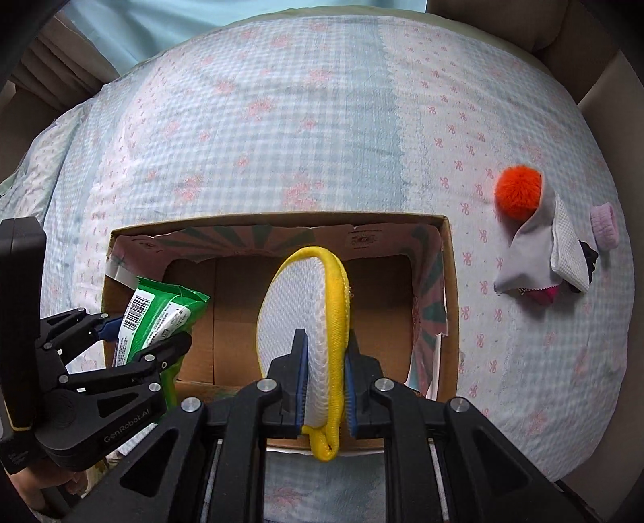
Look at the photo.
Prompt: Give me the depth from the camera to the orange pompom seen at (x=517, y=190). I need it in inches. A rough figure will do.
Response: About 8 inches.

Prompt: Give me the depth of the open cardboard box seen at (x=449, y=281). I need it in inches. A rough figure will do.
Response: About 6 inches.

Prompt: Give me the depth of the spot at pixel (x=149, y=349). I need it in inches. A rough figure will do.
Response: About 5 inches.

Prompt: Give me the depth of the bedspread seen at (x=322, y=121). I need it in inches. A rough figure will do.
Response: About 11 inches.

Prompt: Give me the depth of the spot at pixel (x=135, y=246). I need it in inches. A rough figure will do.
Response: About 8 inches.

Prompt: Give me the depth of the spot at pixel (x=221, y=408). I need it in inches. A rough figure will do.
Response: About 3 inches.

